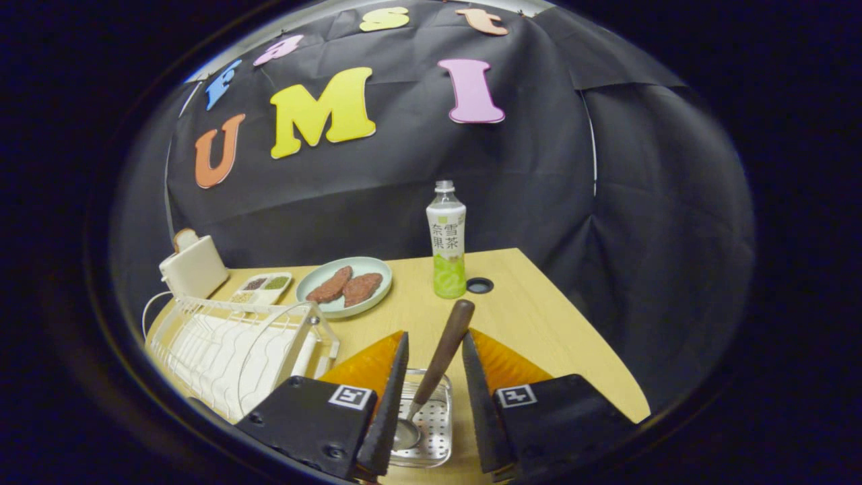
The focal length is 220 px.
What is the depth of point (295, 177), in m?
0.504
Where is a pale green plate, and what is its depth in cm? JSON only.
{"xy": [339, 311], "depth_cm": 30.4}
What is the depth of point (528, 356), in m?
0.225
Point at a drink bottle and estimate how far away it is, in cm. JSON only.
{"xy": [446, 242], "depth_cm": 32.2}
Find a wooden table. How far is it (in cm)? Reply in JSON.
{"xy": [539, 323], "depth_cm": 28.1}
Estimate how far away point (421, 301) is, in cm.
36.9
